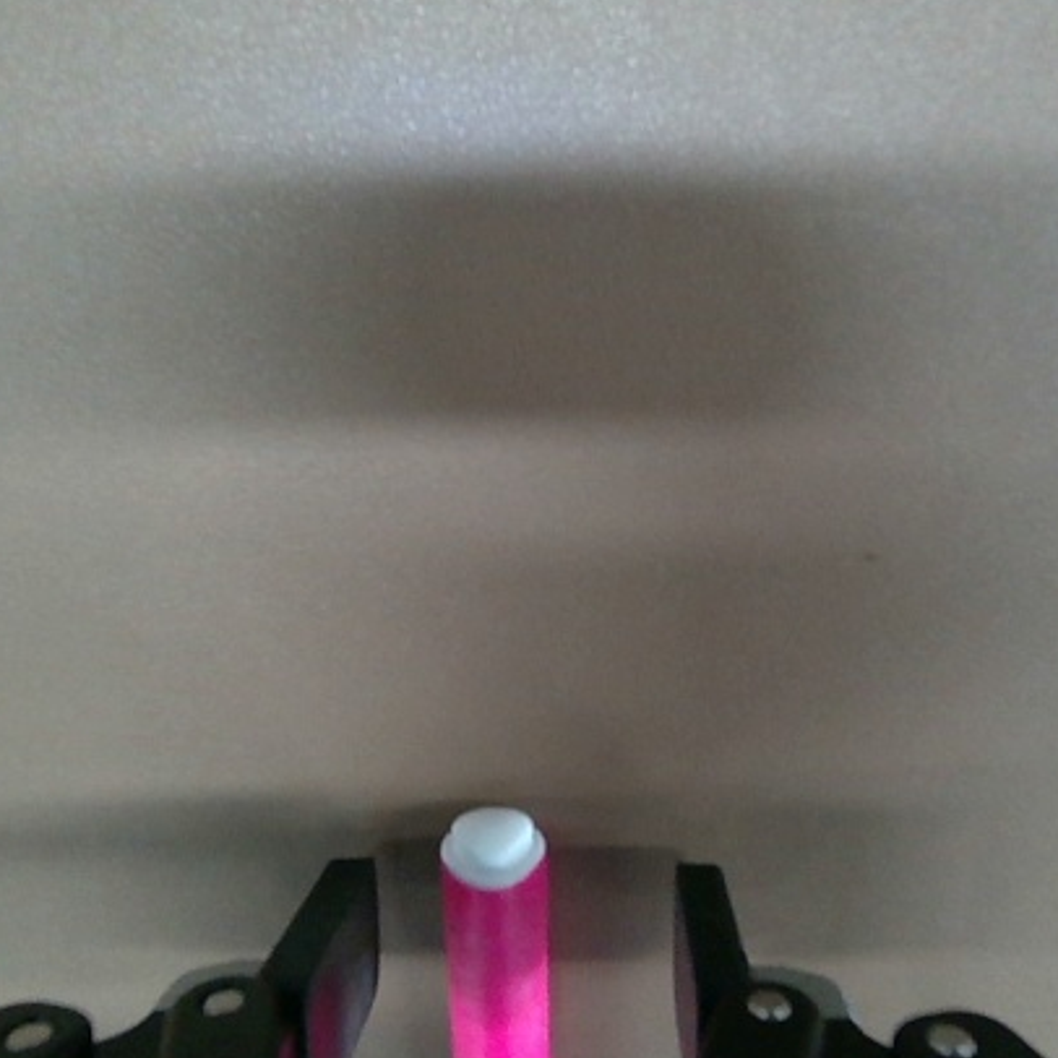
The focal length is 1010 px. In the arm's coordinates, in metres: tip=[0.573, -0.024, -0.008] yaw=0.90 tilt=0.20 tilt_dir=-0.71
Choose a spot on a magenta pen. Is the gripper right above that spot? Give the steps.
Magenta pen: pixel (493, 1020)
Going straight down, the gripper lands at: (531, 918)
Gap right in the image ≈ -0.005 m
Gap up in the image ≈ -0.004 m
Image right, in the arm's axes = (cos(yaw), sin(yaw)) = (cos(0.90), sin(0.90)) = (0.622, 0.783)
Image up, in the arm's axes = (-sin(yaw), cos(yaw)) = (-0.783, 0.622)
Move = gap right · image right + gap up · image up = -0.005 · (0.622, 0.783) + (-0.004) · (-0.783, 0.622) = (0.000, -0.006) m
Goal = tip + move = (0.573, -0.024) + (0.000, -0.006) = (0.573, -0.030) m
Distance to move = √(0.000² + (-0.006)²) = 0.006 m
Lined up (within 0.02 m)? 0.006 < 0.02, so yes
